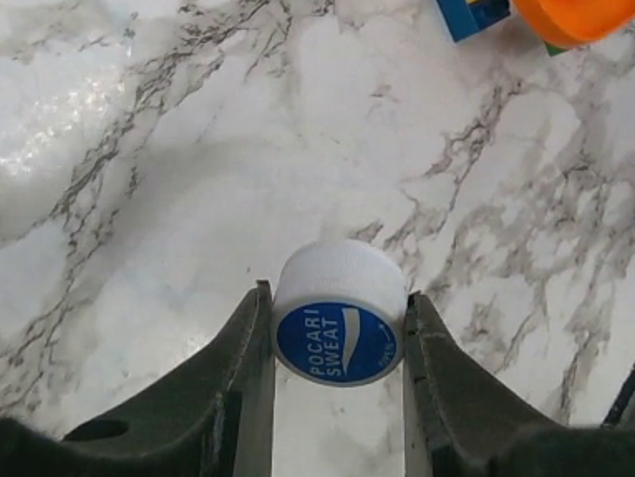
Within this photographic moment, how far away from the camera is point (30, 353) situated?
0.778ft

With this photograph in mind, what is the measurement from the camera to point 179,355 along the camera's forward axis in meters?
0.265

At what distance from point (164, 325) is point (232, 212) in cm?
5.4

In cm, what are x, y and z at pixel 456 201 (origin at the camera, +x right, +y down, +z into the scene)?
(7.6, -2.0, 35.0)

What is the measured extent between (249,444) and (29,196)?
20.0cm

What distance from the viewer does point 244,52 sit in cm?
28.8

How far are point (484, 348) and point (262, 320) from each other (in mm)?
252

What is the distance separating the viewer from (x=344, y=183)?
12.27 inches

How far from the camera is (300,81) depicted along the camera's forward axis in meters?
0.303

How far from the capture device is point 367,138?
321mm

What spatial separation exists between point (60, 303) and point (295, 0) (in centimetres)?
17.0

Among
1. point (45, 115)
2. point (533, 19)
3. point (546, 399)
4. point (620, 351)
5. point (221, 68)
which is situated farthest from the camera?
point (620, 351)

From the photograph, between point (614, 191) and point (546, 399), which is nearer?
point (546, 399)

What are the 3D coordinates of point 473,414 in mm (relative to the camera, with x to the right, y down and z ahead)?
(20, 22, 80)

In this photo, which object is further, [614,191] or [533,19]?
[614,191]

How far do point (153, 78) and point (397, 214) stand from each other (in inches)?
5.24

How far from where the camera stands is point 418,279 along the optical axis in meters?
0.332

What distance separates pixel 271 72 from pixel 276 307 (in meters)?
0.185

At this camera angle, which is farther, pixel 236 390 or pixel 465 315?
pixel 465 315

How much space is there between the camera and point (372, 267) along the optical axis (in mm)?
131

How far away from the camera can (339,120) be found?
0.312 m

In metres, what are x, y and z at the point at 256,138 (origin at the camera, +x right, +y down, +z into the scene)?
(-0.026, -0.044, 0.288)

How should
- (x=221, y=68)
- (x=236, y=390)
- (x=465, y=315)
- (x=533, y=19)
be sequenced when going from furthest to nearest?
(x=465, y=315) → (x=533, y=19) → (x=221, y=68) → (x=236, y=390)
